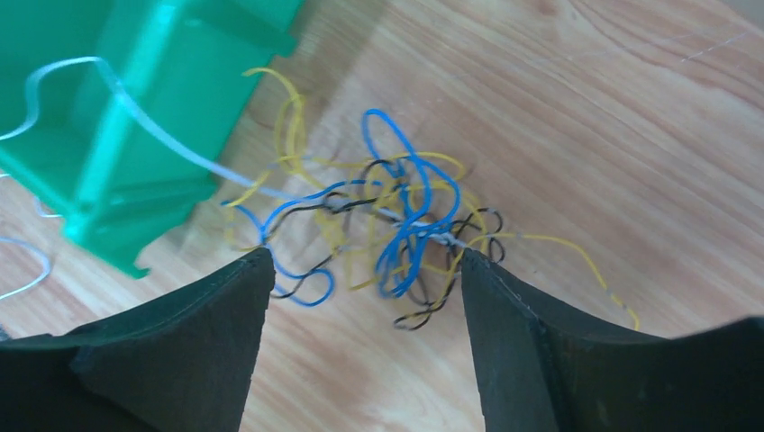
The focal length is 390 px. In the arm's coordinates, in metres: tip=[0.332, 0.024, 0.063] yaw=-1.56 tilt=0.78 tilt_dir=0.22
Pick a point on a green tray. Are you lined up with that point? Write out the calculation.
Green tray: pixel (117, 180)
Where the gripper would land if lowered vertically: (388, 237)
Error right in the picture ≈ -0.092 m
Error up in the picture ≈ 0.032 m
Picture right, in the arm's axes = (cos(yaw), sin(yaw)) = (cos(-1.56), sin(-1.56)) = (0.011, -1.000)
Picture up, in the arm's axes = (-sin(yaw), cos(yaw)) = (1.000, 0.011)
Move = error right × picture right + error up × picture up = -0.092 × (0.011, -1.000) + 0.032 × (1.000, 0.011) = (0.031, 0.092) m
New position = tip + move = (0.332, 0.024) + (0.031, 0.092) = (0.363, 0.116) m
Length of the move = √(0.031² + 0.092²) = 0.097 m
Lined up (within 0.02 m)? 0.097 ≥ 0.02, so no
